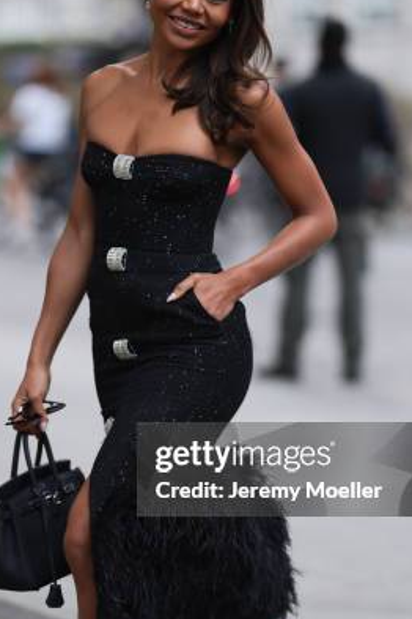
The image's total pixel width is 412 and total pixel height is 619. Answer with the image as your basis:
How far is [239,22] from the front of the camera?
4425 millimetres

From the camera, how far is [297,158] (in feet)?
14.7

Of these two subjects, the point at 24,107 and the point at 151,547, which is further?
the point at 24,107

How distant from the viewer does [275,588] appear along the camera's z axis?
452 cm

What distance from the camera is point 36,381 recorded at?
452 centimetres

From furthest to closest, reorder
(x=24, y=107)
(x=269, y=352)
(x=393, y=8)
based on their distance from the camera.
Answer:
(x=393, y=8) → (x=24, y=107) → (x=269, y=352)

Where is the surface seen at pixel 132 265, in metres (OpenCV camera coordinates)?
(-0.15, -0.09, 4.38)

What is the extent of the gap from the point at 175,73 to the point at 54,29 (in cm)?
4779

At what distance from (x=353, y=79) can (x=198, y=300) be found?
7.11 metres

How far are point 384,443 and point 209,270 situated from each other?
14.4 ft

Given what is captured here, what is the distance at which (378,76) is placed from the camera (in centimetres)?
3381

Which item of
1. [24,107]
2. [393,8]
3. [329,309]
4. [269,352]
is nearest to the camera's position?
[269,352]

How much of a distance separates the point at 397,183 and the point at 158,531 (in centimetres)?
1686

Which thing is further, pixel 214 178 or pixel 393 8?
pixel 393 8

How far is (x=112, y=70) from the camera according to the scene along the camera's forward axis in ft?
15.0

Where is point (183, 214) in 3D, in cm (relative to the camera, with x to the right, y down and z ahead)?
(-5, -19, 439)

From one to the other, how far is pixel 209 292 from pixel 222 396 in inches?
8.5

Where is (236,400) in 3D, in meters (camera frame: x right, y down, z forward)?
(0.06, 0.19, 4.44)

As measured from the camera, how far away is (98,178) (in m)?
4.43

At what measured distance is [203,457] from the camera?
4.39m

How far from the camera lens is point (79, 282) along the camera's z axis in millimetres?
4571

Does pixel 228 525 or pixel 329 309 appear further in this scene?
pixel 329 309

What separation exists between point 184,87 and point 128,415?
0.67 m
